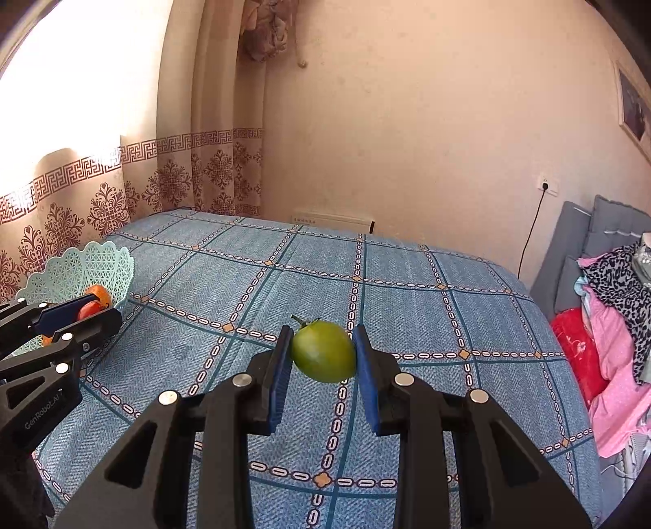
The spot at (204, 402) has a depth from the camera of 7 cm.
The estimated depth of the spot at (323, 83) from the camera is 92 cm.
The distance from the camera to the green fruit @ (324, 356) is 10 cm.
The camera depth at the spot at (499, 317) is 27 cm.
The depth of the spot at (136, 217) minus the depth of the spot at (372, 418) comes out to 46 cm.
